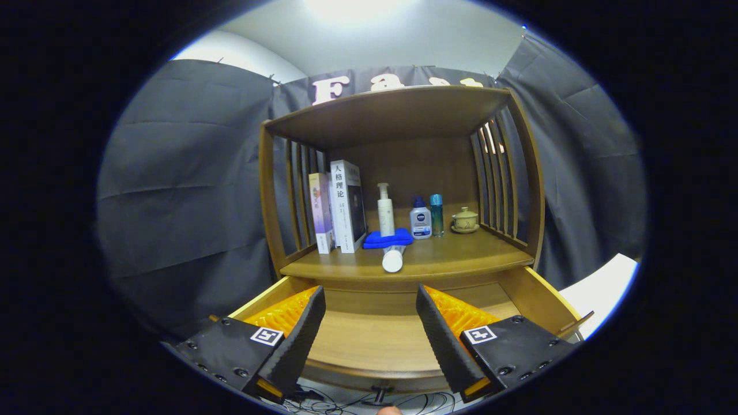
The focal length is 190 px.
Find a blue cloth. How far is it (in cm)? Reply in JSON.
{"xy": [375, 242], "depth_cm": 48.7}
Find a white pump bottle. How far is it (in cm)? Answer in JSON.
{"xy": [385, 202], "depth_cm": 53.1}
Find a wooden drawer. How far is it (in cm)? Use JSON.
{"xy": [370, 352], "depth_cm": 22.9}
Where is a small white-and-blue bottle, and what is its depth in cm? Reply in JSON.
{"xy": [418, 214], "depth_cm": 51.1}
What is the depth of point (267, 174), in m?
0.35
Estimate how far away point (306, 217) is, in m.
0.49
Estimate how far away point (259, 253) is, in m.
0.78
